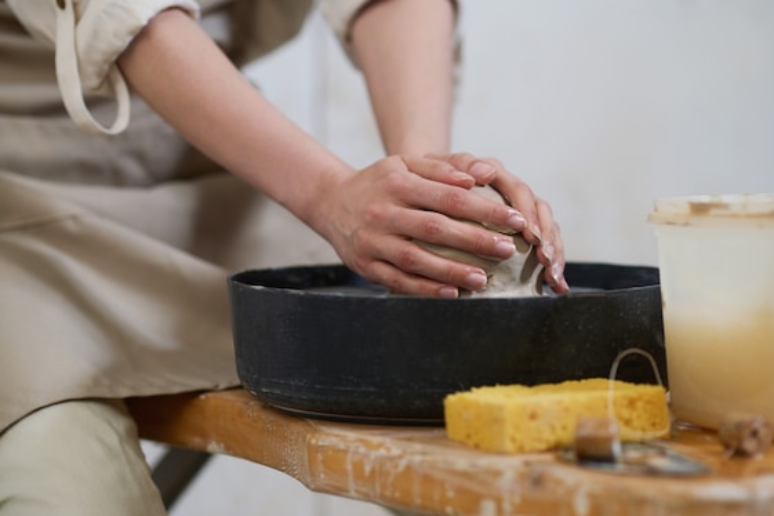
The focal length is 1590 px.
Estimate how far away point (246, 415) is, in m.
1.197
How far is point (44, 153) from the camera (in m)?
1.490
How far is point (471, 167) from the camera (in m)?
1.169
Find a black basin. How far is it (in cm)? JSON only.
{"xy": [432, 341], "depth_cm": 105.6}
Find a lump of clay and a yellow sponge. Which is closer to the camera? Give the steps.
Lump of clay: at (501, 269), depth ≈ 115.0 cm
Yellow sponge: at (552, 414), depth ≈ 99.6 cm
Depths: 99.6 < 115.0
Closer: yellow sponge
